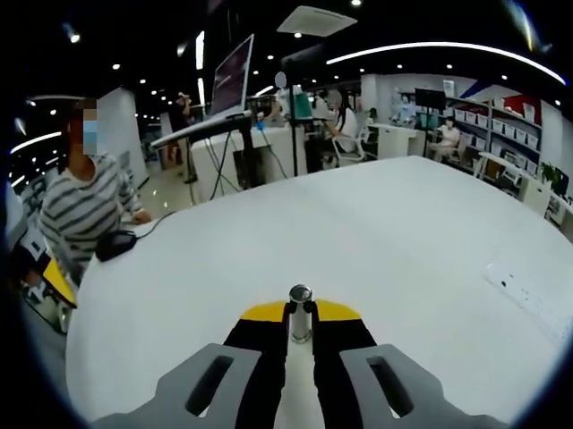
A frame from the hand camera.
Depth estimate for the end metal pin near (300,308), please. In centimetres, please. ~10.5 cm
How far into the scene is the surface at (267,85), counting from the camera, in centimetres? ~413.1 cm
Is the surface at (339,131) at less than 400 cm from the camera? yes
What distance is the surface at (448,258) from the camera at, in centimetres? ~18.9 cm
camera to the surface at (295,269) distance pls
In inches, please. ~8.1 in
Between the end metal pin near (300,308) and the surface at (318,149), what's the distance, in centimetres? ~209.8 cm
